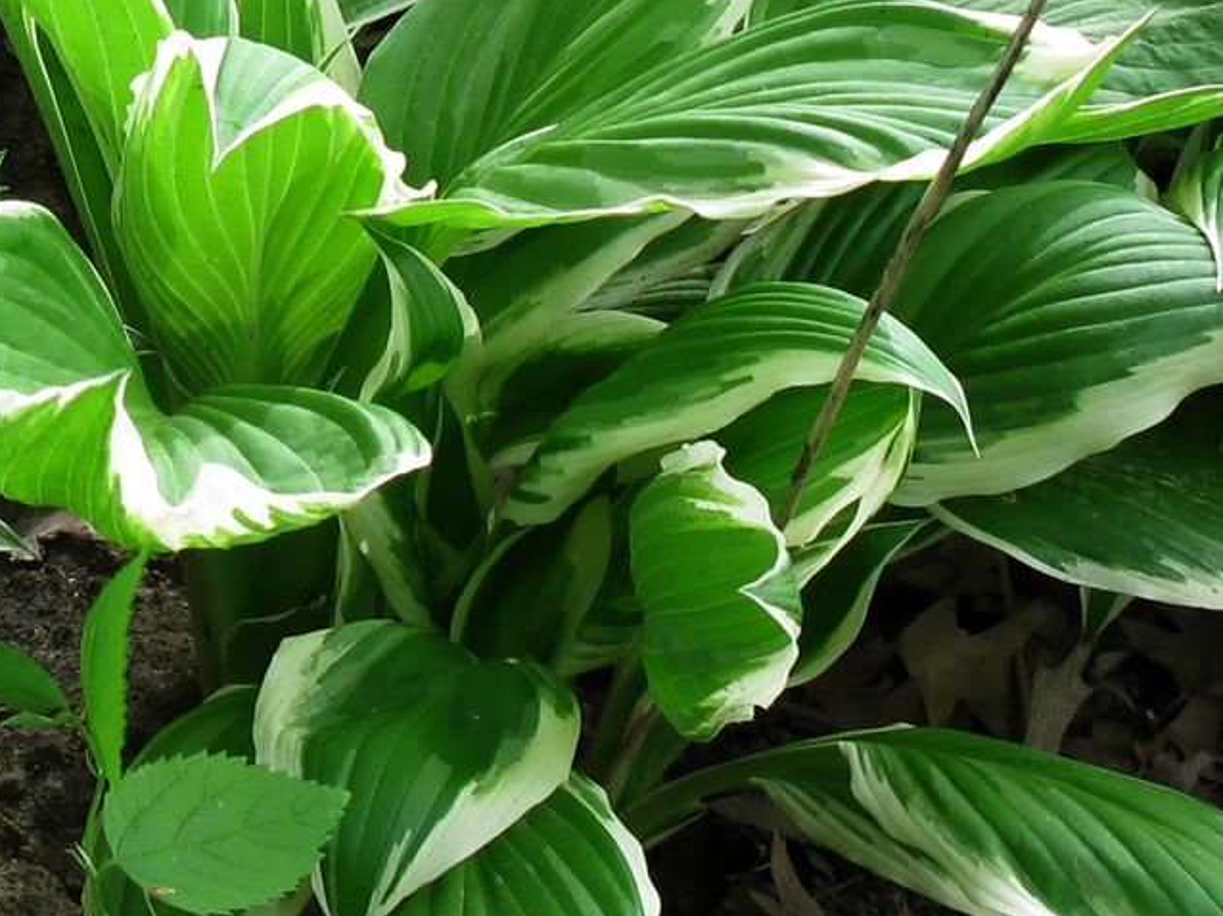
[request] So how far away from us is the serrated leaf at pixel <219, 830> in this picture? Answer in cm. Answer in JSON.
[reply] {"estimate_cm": 73.5}
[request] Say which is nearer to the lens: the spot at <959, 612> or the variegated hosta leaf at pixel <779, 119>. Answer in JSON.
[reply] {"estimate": "variegated hosta leaf at pixel <779, 119>"}
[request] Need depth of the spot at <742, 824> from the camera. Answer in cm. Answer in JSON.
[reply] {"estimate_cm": 95.2}
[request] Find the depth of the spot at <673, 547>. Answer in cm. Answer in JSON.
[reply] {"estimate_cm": 77.3}
